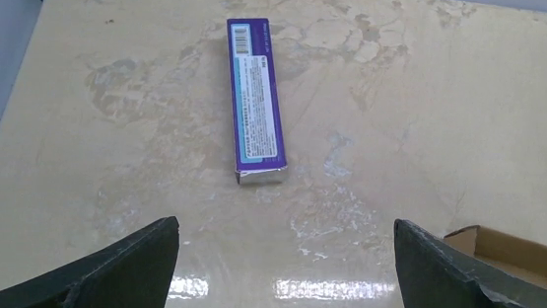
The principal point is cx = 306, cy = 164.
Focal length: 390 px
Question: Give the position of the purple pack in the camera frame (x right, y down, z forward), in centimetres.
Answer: (-4.6, -2.0, 37.6)

